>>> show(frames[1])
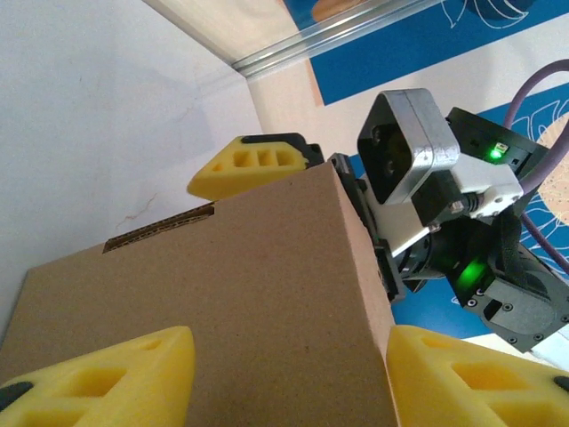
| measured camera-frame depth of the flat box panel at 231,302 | 118 millimeters |
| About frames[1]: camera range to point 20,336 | 151 millimeters |
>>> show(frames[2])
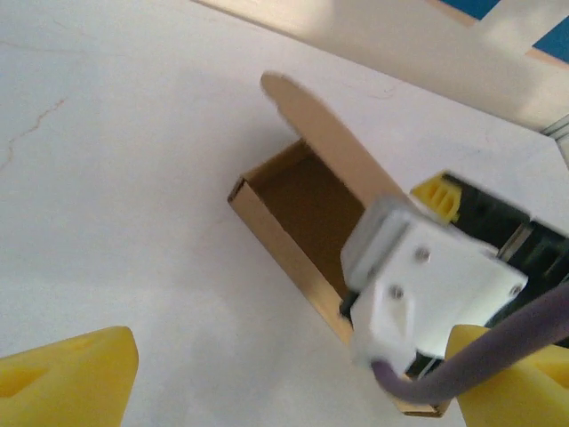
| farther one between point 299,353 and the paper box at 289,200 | the paper box at 289,200 |
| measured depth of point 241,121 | 421 millimeters |
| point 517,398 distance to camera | 66 millimeters |
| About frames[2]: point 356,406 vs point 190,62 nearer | point 356,406 |
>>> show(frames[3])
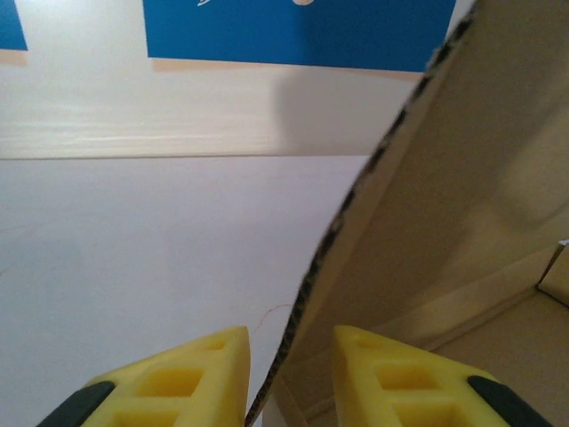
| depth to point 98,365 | 213 millimeters |
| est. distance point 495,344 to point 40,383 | 300 millimeters |
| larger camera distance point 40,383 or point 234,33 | point 234,33 |
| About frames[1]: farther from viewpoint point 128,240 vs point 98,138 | point 98,138 |
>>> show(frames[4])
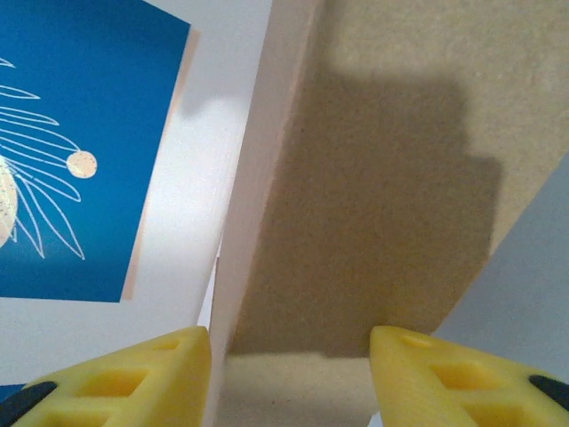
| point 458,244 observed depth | 76 millimeters |
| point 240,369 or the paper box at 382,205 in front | the paper box at 382,205 |
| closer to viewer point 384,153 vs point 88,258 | point 384,153 |
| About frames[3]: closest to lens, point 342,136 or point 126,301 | point 126,301 |
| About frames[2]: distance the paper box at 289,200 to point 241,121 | 114 millimeters |
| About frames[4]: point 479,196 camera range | 72 millimeters |
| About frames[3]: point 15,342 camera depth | 221 millimeters |
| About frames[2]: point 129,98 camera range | 372 millimeters |
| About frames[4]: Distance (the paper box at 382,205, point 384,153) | 11 millimeters |
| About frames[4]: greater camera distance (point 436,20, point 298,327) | point 298,327 |
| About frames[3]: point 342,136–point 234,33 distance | 220 millimeters |
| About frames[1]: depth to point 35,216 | 186 millimeters |
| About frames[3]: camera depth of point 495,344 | 254 millimeters |
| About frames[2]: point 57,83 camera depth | 346 millimeters |
